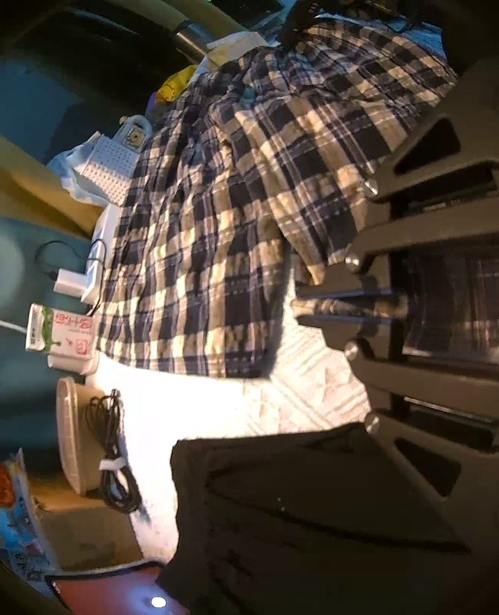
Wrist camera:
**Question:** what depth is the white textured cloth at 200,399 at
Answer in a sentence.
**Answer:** The distance between the camera and the white textured cloth at 200,399 comes out to 16.2 cm.

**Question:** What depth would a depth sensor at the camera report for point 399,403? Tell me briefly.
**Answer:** Point 399,403 sits 6.2 cm from the camera.

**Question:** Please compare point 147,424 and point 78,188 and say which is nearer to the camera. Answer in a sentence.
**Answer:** In this photo, of point 147,424 and point 78,188, the one closer to the camera is point 147,424.

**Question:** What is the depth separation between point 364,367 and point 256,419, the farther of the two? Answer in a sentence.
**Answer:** Taking point 364,367 as the reference, point 256,419 is farther away by 6.3 cm.

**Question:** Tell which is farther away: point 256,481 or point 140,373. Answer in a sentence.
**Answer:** Of the pair point 256,481 and point 140,373, the one farther out is point 140,373.

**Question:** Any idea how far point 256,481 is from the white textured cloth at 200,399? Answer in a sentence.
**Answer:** The actual distance between point 256,481 and the white textured cloth at 200,399 is close to 7.7 cm.

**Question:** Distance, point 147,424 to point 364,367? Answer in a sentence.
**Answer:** The segment joining point 147,424 and point 364,367 has a length of 20.6 cm.

